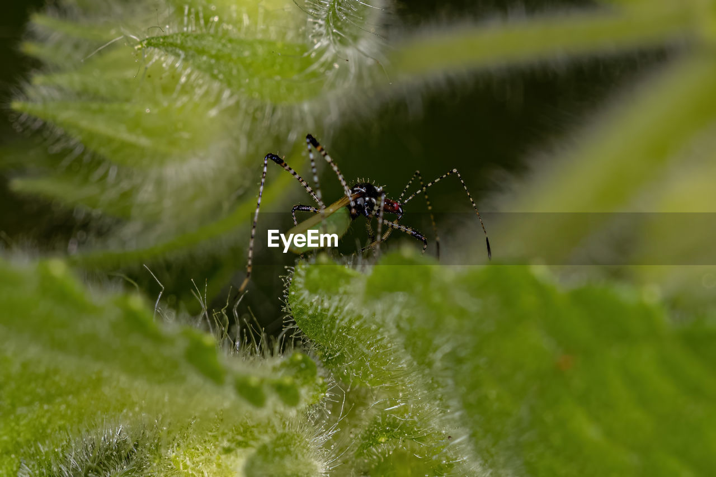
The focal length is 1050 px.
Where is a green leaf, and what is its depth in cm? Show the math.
Location: (247, 64)
Opposite edges: (144, 40), (323, 84)
Apparent size = √((323 - 144)² + (84 - 40)²) = 184 px
Real size ≈ 2.0 cm
Distance = focal length × real size / apparent size = 1050 × 2.0 / 184 = 11.4 cm
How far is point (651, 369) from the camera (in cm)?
8.6
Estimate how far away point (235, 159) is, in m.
0.129
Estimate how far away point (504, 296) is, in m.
0.089
